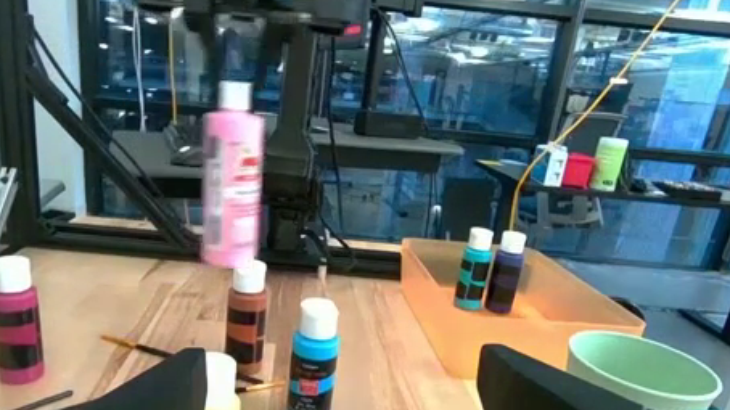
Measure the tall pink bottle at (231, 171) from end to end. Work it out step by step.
True span ≈ 16.4 cm
Opposite edges: (227, 267), (236, 83)
Span in pixels = √((236 - 227)² + (267 - 83)²) = 184 px
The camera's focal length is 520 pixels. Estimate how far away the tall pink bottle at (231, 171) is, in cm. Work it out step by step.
Depth = focal length × true span / span in pixels = 520 × 16.4 / 184 = 46.3 cm
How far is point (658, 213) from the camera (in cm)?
348.4
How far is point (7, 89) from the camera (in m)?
0.650
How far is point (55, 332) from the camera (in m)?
0.504
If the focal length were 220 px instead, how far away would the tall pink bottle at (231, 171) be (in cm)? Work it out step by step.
Depth = focal length × true span / span in pixels = 220 × 16.4 / 184 = 19.6 cm
